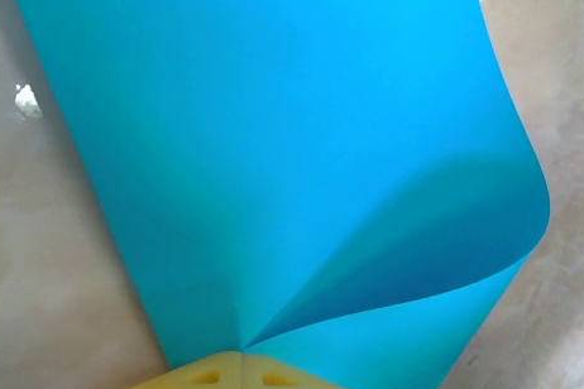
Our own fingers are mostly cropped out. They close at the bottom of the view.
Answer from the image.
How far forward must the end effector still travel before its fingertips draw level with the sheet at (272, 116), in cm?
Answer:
1.7 cm
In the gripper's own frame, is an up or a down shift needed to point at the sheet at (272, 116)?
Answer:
up
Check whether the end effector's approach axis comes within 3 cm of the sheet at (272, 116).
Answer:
nope
